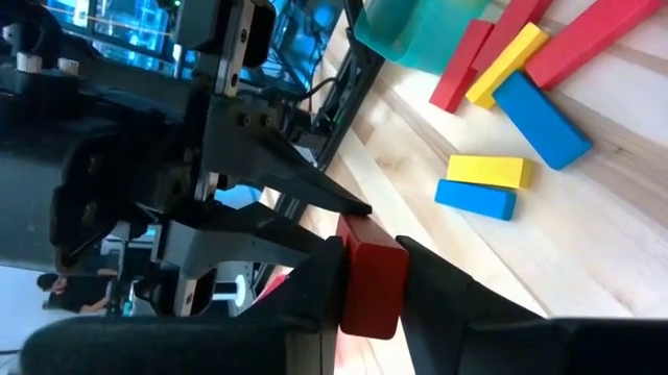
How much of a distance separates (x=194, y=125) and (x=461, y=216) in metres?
0.26

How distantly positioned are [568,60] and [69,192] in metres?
0.31

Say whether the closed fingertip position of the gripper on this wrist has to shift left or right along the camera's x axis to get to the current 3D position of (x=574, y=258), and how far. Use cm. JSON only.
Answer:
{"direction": "right", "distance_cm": 16.3}

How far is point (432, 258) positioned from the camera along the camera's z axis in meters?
0.08

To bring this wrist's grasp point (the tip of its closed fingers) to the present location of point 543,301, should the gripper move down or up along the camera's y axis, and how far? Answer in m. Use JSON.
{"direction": "down", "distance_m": 0.067}

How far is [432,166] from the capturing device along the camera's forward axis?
1.217 ft

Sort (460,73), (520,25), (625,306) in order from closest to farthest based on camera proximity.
(625,306) < (520,25) < (460,73)

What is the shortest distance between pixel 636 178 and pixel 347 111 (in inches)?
13.95

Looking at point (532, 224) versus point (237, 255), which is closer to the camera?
point (237, 255)

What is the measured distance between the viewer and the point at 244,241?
15.9cm

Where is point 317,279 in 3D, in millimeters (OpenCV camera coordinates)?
(-4, 19, 72)

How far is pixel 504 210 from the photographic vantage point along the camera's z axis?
0.923 ft

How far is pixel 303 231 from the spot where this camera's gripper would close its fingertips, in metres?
0.08

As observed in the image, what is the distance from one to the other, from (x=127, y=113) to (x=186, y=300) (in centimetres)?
9.3

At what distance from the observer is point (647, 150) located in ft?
0.71

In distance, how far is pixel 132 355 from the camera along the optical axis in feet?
0.12

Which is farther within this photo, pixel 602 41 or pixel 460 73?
pixel 460 73

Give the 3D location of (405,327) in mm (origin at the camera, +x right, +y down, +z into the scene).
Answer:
(18, 35, 87)

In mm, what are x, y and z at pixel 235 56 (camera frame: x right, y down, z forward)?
(-45, -59, 148)

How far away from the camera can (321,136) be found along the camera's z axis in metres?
0.53

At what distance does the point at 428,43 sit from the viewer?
33.8cm

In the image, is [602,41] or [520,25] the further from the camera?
[520,25]

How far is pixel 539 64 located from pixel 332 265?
0.28 meters

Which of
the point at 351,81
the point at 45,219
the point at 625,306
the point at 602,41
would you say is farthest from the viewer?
the point at 351,81

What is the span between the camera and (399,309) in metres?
0.09

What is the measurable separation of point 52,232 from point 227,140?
6.7cm

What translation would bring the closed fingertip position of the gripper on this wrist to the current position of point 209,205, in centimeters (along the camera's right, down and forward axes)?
(-7.4, -1.2, 6.1)
